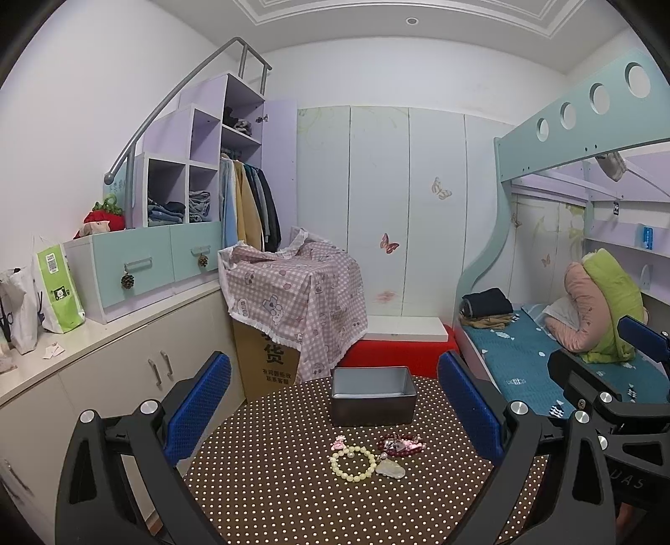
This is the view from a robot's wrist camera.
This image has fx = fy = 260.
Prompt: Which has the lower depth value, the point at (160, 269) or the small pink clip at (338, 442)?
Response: the small pink clip at (338, 442)

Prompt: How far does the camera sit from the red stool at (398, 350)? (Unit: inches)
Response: 58.2 inches

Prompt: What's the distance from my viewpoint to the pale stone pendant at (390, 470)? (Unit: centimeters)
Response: 29.7 centimeters

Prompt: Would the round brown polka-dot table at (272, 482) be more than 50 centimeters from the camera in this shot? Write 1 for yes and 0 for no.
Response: 0

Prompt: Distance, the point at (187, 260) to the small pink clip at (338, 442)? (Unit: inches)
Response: 39.7 inches

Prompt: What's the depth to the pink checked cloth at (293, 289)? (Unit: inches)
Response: 41.4 inches

